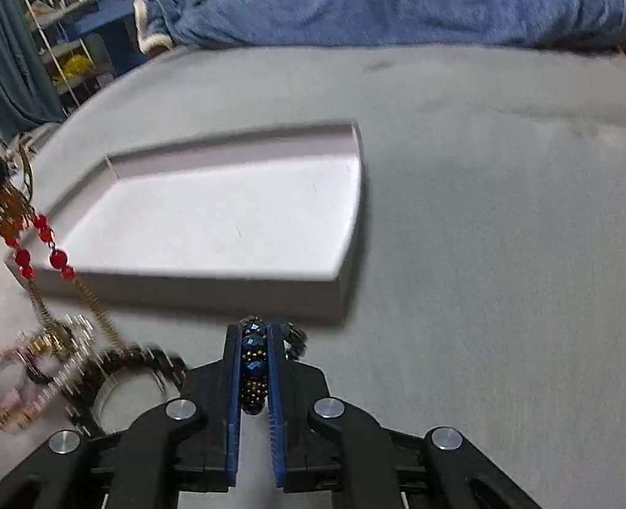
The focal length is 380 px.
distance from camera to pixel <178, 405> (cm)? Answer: around 7.5 centimeters
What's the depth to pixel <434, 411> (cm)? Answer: around 16.1 centimeters
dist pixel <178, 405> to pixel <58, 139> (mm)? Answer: around 756 millimeters
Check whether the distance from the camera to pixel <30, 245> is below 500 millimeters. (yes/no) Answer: yes
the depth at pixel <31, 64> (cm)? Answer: around 147.2 centimeters
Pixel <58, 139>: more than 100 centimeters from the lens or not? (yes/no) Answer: no
